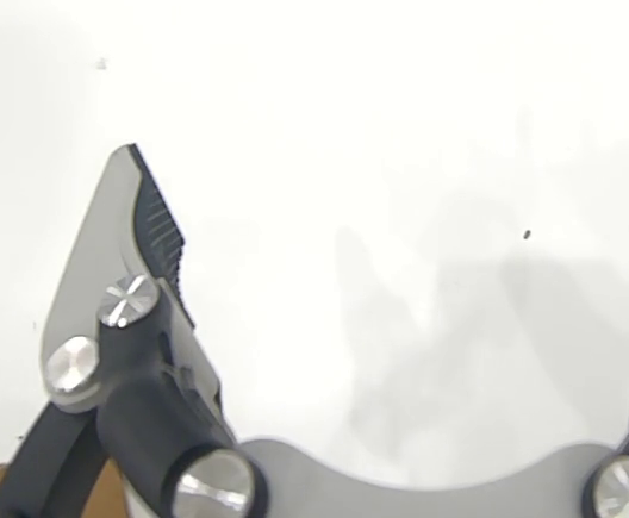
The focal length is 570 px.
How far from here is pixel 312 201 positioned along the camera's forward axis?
253 millimetres

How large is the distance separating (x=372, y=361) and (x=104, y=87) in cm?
21.5

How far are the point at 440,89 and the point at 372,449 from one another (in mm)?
143

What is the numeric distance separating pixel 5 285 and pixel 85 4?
0.561 ft

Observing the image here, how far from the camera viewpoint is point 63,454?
8.7 centimetres

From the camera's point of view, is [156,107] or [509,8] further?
[156,107]

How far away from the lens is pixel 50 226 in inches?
12.43

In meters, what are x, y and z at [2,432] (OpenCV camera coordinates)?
(-0.137, 0.075, 0.298)

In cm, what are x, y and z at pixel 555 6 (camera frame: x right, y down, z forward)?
(10.6, -10.8, 22.1)

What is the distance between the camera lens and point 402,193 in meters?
0.236

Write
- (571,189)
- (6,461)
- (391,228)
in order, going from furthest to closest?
(6,461)
(391,228)
(571,189)

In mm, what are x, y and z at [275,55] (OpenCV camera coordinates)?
(-19, -101, 280)

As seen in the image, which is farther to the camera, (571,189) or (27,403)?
(27,403)

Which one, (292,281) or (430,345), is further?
(292,281)

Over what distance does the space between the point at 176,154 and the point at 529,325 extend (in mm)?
184

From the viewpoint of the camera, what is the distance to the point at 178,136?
29.4cm

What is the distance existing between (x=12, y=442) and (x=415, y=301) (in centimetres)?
19.5

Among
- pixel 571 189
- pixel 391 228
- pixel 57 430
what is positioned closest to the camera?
pixel 57 430

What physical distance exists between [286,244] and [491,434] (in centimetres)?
10.9

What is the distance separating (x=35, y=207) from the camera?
0.324 meters

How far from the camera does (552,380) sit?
0.200 m

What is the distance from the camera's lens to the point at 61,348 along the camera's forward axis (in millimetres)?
89

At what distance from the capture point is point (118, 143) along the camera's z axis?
0.309 m
